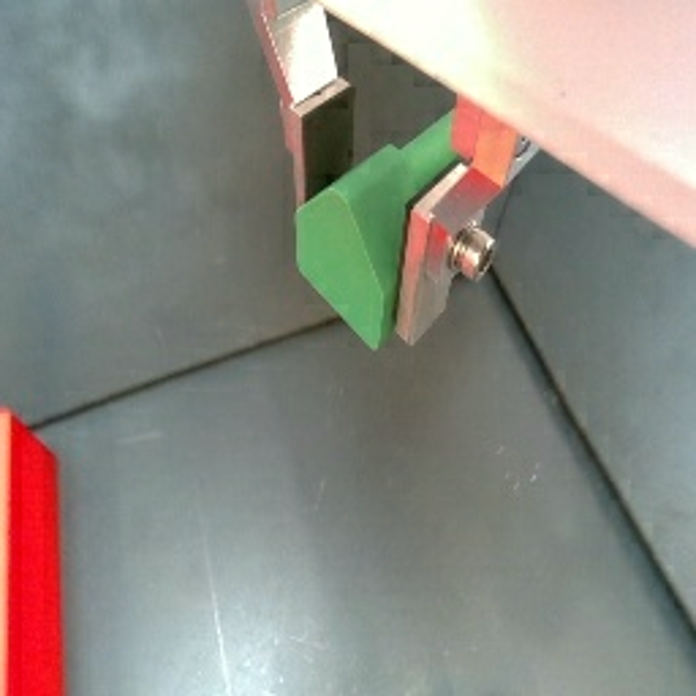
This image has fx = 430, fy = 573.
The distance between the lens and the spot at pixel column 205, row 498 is 26.7 centimetres.
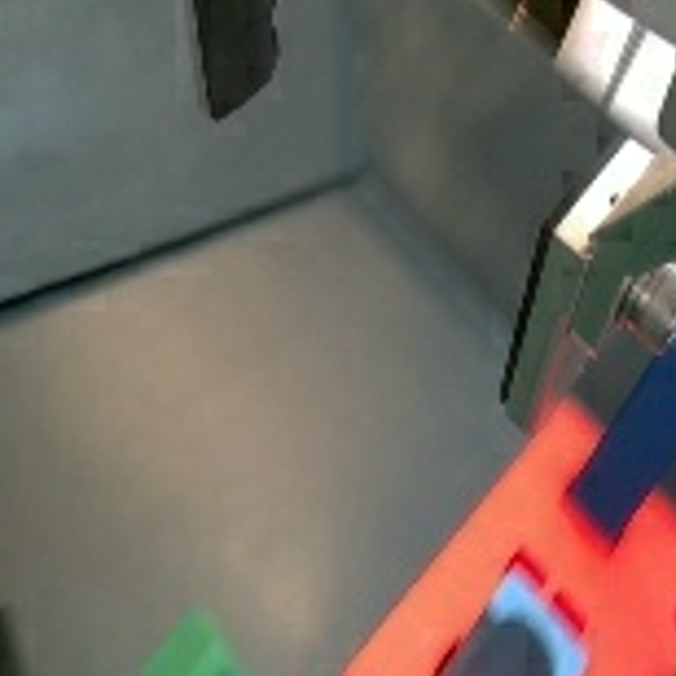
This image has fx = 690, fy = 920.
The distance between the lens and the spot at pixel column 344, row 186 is 59.8 centimetres.
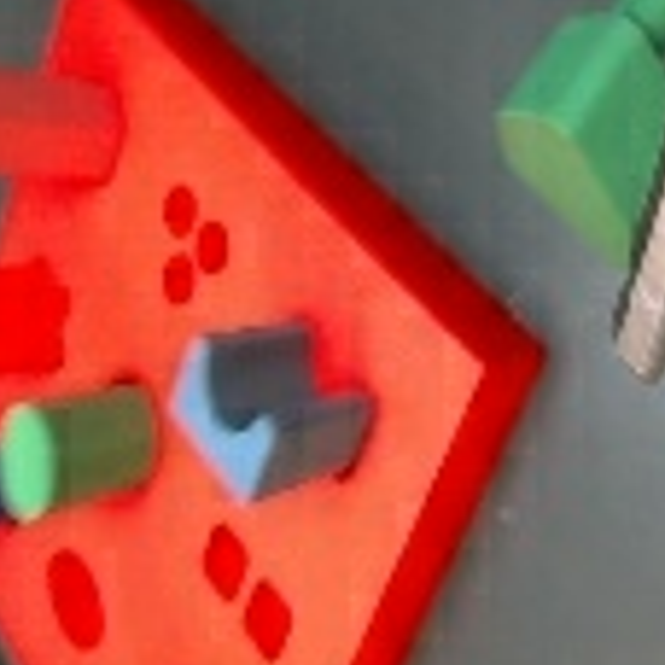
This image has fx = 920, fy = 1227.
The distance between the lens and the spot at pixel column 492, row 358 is 29.2 centimetres.
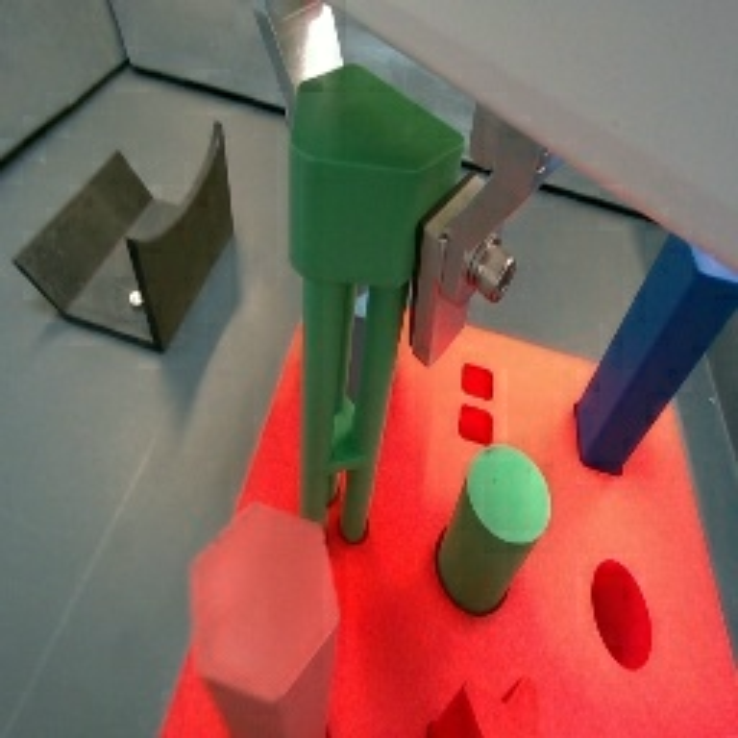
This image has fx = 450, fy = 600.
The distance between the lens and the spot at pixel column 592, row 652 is 19.4 centimetres.
